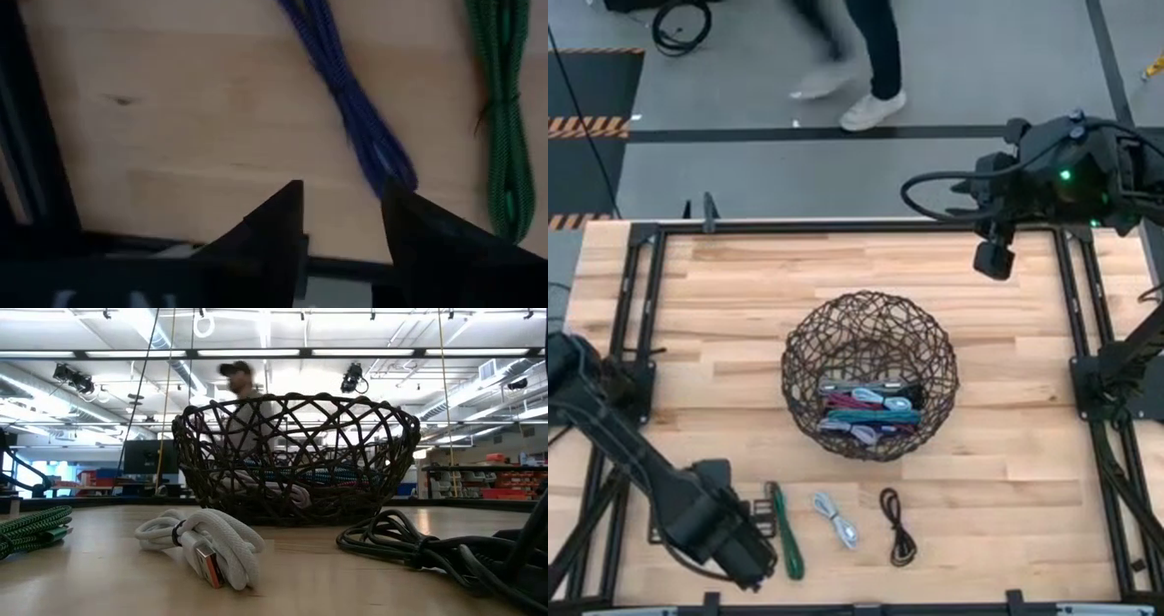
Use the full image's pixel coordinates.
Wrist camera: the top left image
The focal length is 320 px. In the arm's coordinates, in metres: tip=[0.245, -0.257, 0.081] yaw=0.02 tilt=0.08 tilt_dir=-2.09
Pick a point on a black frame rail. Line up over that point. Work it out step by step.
Black frame rail: pixel (25, 110)
Spot straight below the gripper: (340, 111)
Offset right in the image ≈ -0.215 m
Offset up in the image ≈ -0.004 m
Image right, in the arm's axes = (cos(yaw), sin(yaw)) = (cos(0.02), sin(0.02)) = (1.000, 0.020)
Image up, in the arm's axes = (-sin(yaw), cos(yaw)) = (-0.020, 1.000)
Move = offset right × image right + offset up × image up = -0.215 × (1.000, 0.020) + (-0.004) × (-0.020, 1.000) = (-0.215, -0.008) m
New position = tip + move = (0.245, -0.257) + (-0.215, -0.008) = (0.030, -0.265) m
Length of the move = √((-0.215)² + (-0.008)²) = 0.215 m
Lined up before the move (within 0.02 m)? 0.215 ≥ 0.02, so no
